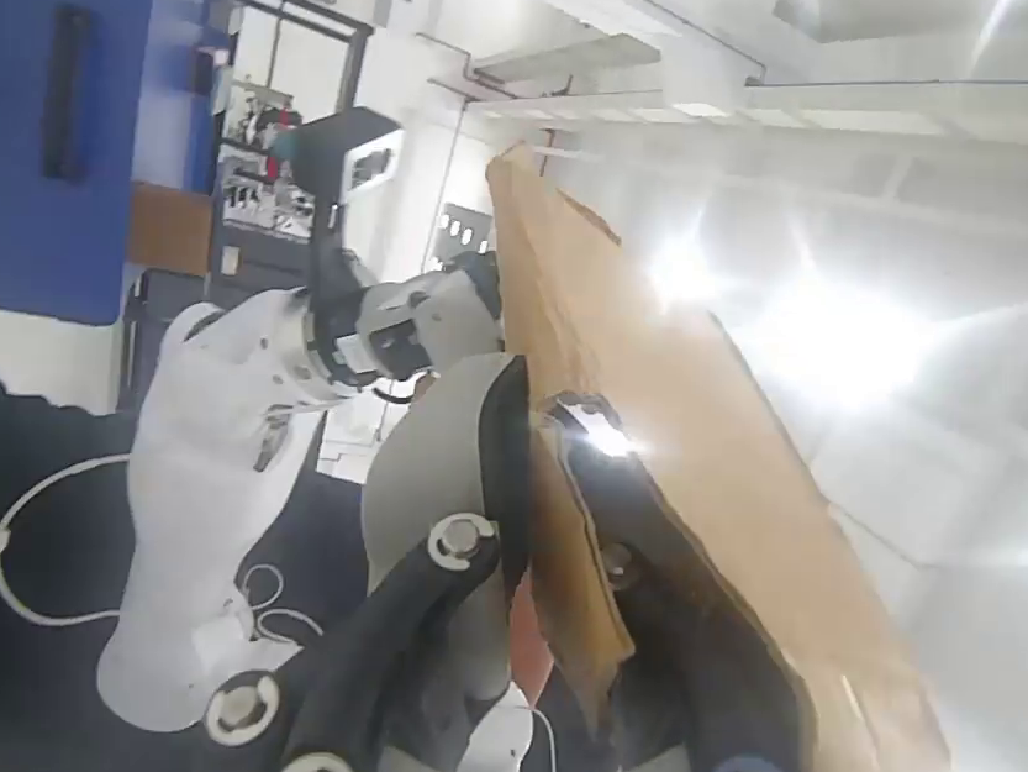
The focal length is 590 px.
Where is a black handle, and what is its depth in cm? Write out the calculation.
Position in the image: (73, 21)
Endpoints: (61, 180), (72, 5)
Size in the image = sqrt((72 - 61)^2 + (180 - 5)^2) = 175 px
Real size: about 13.8 cm
Distance = focal length * real size / size in the image = 590 * 13.8 / 175 = 46.5 cm
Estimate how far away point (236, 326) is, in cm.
38.6
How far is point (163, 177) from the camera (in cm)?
71.7
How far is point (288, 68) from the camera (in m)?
5.180
